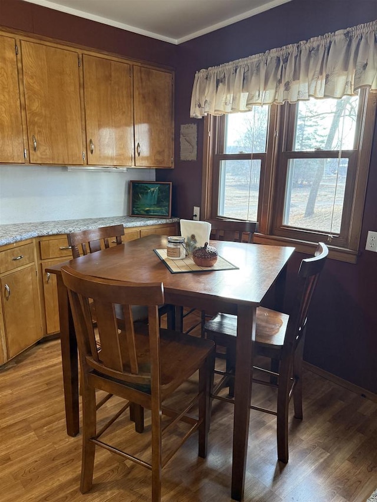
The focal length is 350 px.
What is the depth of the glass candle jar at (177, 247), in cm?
194.2
